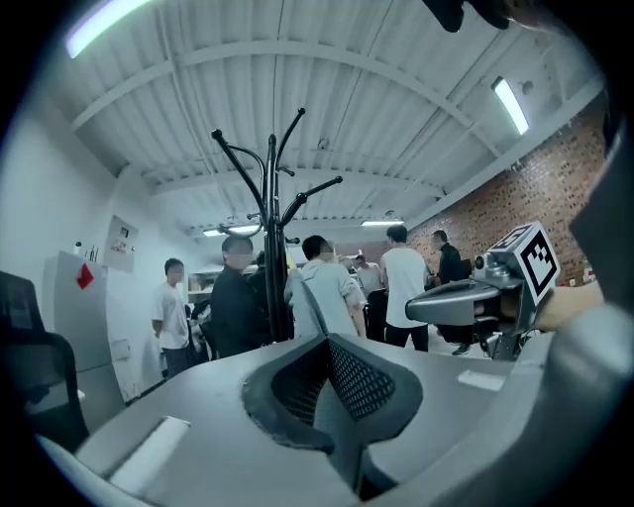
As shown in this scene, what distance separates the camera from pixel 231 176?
5.569ft

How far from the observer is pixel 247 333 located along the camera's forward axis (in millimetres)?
710

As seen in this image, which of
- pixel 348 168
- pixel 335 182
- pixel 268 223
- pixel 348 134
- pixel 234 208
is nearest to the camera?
pixel 268 223

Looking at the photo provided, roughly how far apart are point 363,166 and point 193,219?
10.990 feet

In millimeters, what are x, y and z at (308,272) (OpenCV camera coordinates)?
(-77, 125, 1030)

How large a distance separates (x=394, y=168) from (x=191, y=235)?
4.30 meters

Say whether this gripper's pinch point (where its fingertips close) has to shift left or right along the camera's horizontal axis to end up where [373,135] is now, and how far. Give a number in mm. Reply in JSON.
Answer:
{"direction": "right", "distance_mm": 659}

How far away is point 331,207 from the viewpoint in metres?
3.08

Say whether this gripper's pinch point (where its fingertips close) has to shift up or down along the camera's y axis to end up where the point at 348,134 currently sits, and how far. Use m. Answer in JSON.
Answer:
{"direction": "up", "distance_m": 1.485}

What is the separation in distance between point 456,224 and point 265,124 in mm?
3634

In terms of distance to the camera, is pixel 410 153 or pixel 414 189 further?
pixel 414 189

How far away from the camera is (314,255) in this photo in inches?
45.40

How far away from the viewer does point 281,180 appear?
1.92 m

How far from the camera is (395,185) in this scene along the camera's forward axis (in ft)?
7.53

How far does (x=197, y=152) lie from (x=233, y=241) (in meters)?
1.49

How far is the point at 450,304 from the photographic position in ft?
0.42

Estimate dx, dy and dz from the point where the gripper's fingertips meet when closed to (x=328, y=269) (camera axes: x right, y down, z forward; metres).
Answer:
(0.051, 0.048, 0.892)

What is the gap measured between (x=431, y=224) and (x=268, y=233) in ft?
12.79

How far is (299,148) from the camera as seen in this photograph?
1.59 m

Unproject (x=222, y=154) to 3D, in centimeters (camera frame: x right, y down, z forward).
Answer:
(-117.5, -121.1, 142.0)

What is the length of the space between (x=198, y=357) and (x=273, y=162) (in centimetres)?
242.3

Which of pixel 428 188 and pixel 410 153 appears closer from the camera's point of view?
pixel 410 153

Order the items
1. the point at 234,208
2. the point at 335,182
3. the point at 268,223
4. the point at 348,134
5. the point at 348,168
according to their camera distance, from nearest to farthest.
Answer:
the point at 268,223, the point at 335,182, the point at 348,134, the point at 348,168, the point at 234,208

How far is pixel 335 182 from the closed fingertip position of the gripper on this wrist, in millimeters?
388

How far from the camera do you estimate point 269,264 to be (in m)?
0.30

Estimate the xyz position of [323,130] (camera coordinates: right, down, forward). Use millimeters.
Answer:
(42, -1406, 1395)

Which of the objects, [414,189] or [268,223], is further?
[414,189]
